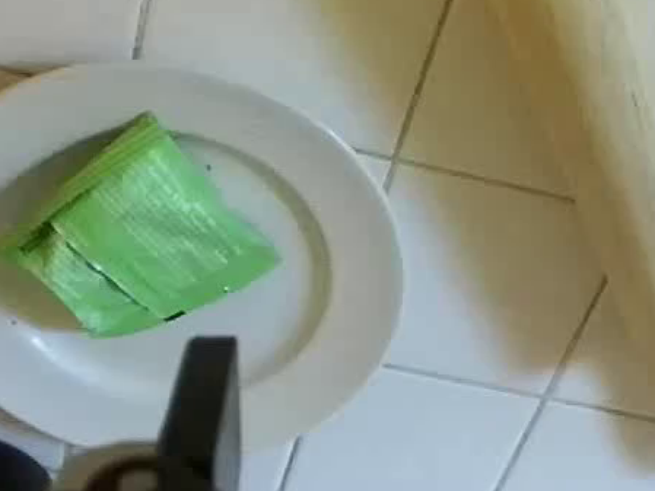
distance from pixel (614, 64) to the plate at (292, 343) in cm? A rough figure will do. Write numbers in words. twenty centimetres
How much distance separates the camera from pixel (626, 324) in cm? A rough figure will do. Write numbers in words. forty-five centimetres
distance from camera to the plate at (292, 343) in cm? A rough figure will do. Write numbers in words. forty-nine centimetres
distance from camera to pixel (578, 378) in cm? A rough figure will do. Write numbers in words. fifty-two centimetres
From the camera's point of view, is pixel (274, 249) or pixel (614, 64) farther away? pixel (274, 249)
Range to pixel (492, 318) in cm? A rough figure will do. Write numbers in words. forty-nine centimetres
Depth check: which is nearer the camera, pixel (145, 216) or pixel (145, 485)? pixel (145, 485)
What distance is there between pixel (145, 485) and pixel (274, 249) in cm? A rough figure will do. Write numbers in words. thirty-three centimetres
